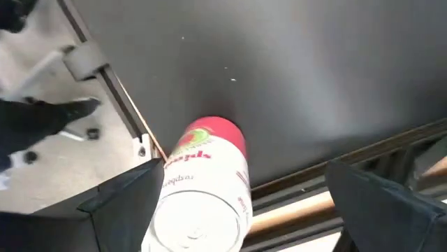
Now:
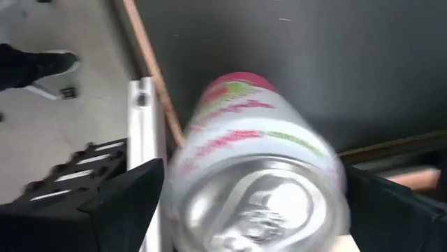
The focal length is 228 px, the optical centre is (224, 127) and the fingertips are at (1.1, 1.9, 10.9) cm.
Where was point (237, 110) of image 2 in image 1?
[187, 159]
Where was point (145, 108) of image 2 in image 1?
[143, 158]
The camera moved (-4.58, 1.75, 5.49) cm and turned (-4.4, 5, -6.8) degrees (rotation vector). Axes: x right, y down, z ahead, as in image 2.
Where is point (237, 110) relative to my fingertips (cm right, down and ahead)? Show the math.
Same point in image 1: (187, 159)
Lens distortion: small
With the camera's turn undone = (187, 159) rotated by (4.4, -5, 6.8) degrees = (164, 136)
Parallax in x = 164 − 237 = -73 px
Pixels from centre = 164 − 224 = -60 px
Depth = (focal length × move right − pixels from centre × move ahead) / parallax = (228 × (-4.58) − (-60) × 5.49) / (-73) = (-1044.24 − (-329.4)) / (-73) = -714.84 / (-73) = 9.8 cm
Right of the camera = (x − centre x) × depth / focal length = (237 − 224) × 9.8 / 228 = 0.6 cm
Down from the camera = (y − centre y) × depth / focal length = (110 − 127) × 9.8 / 228 = -0.7 cm
Offset = (right, down, depth) − fingertips = (0.6, -0.7, 9.8) − (1.1, 1.9, 10.9) = (-0.5, -2.6, -1.1) cm
Between the fingers? no
